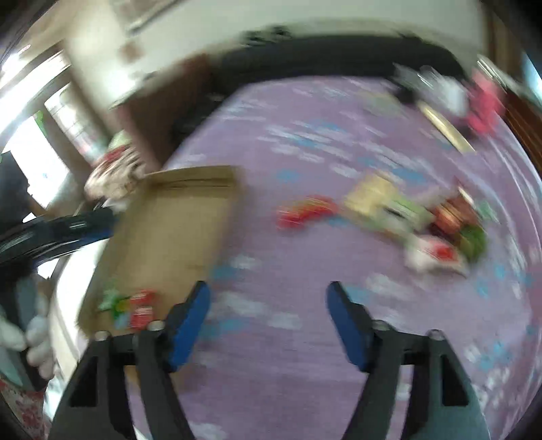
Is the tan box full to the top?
No, most of its bottom is bare.
Tell me which of the red packet located at (305, 209) and the box located at (175, 223) sits nearer to the lens.
The red packet
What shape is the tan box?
The tan box is rectangular.
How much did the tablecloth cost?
Can't tell from the photo.
